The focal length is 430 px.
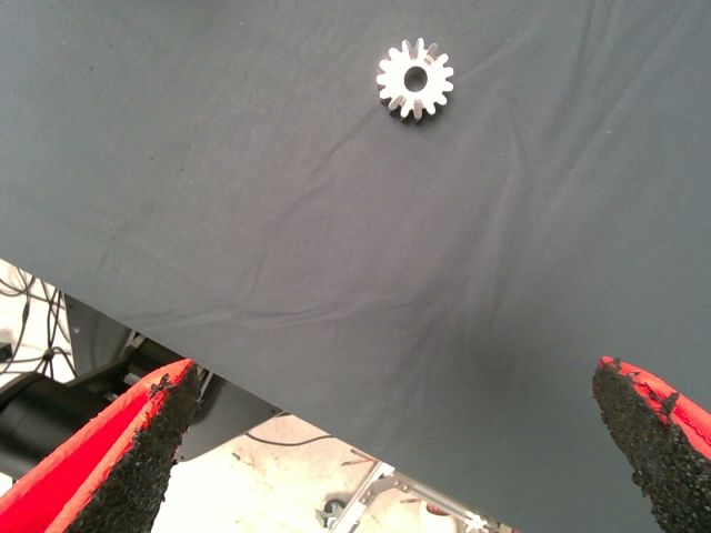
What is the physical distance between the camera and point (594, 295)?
34.4 cm

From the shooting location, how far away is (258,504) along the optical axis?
1365mm

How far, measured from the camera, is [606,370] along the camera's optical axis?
0.305 feet

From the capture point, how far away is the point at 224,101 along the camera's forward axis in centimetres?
32.0

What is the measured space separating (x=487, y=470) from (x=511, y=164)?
0.884 feet

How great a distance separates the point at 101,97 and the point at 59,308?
42.47 inches

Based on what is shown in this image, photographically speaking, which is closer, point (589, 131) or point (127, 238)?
point (589, 131)

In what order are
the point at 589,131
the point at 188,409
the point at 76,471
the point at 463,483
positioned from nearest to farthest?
the point at 76,471, the point at 188,409, the point at 589,131, the point at 463,483

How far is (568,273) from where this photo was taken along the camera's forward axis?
34.1 cm

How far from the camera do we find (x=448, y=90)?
0.289 metres

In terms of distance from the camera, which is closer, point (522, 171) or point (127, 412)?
point (127, 412)

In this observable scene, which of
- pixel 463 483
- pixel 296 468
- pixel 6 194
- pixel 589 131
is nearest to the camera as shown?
pixel 589 131

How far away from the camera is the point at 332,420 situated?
1.241ft

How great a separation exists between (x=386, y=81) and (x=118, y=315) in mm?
289

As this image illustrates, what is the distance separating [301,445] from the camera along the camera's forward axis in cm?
131.9

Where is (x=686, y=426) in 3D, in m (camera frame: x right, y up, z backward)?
(0.056, -0.029, -0.073)

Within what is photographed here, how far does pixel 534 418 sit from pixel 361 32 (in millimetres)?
344

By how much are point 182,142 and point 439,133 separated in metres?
0.197

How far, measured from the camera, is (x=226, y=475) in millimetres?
1347

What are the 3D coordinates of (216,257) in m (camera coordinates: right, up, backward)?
(-0.119, 0.003, -0.347)

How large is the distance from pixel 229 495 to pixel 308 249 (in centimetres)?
133.0

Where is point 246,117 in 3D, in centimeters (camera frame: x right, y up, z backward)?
(-8.8, 10.9, -32.2)

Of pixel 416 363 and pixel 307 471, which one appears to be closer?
pixel 416 363
